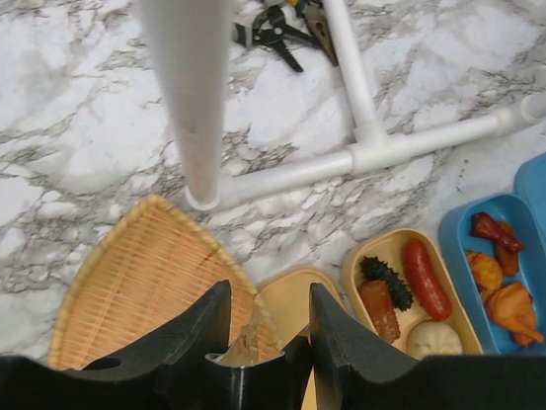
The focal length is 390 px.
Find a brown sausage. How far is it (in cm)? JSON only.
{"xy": [373, 291], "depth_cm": 39.8}
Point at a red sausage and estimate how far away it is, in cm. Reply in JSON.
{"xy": [424, 282], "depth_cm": 41.7}
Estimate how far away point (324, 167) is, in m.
0.40
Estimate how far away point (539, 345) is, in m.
0.45
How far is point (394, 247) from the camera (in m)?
0.43
